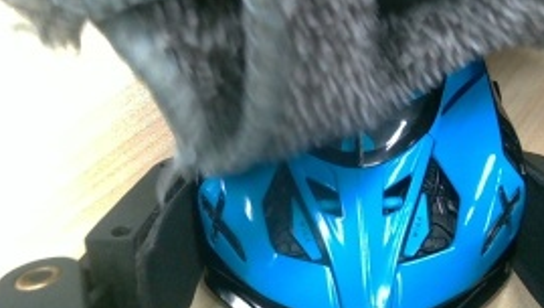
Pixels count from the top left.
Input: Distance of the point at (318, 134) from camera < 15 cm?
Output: yes
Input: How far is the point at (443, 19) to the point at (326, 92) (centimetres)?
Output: 2.6 cm
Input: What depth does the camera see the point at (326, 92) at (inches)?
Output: 2.6 in
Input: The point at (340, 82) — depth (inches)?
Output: 2.6 in
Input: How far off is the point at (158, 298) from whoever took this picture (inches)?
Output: 2.7 in
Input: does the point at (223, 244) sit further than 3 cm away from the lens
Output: yes
